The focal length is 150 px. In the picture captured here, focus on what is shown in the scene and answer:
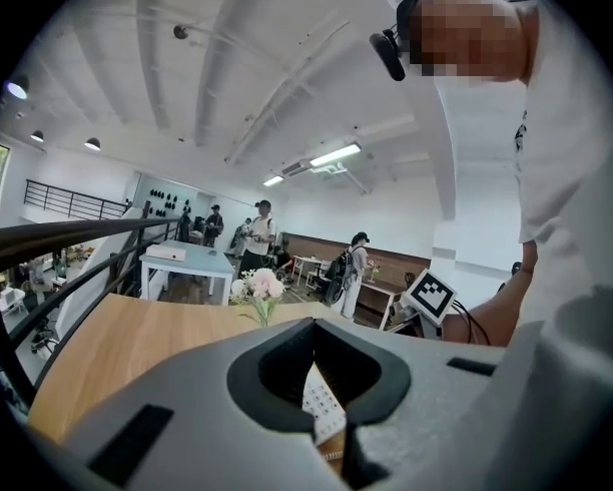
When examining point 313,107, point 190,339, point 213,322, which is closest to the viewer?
point 190,339

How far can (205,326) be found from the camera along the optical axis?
1.558ft

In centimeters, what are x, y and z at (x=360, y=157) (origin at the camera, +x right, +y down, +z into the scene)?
(112.6, -186.3, 284.2)

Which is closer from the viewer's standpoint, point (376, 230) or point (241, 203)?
point (376, 230)

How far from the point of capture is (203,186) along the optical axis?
15.211 ft

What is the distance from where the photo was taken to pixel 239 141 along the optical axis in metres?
3.34

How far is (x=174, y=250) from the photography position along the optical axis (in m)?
1.06

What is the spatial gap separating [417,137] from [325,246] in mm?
3411

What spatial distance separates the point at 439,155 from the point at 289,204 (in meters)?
5.46

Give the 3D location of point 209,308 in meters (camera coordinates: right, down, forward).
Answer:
(-0.449, 0.290, 0.607)

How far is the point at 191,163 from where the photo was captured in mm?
4197

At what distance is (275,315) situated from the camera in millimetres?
730

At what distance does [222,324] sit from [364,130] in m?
3.16

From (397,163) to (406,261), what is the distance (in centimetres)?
199.9

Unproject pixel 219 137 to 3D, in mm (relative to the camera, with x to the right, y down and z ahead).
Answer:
(-2589, -3200, 3604)

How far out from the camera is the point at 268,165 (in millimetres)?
4712

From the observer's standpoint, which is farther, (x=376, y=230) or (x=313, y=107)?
(x=376, y=230)

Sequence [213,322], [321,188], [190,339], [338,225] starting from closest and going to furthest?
[190,339]
[213,322]
[338,225]
[321,188]

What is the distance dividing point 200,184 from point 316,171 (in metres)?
4.25

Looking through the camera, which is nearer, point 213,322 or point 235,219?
point 213,322

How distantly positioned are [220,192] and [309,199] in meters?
3.23

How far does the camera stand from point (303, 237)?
516.4 centimetres

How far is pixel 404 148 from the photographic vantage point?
2.17 metres
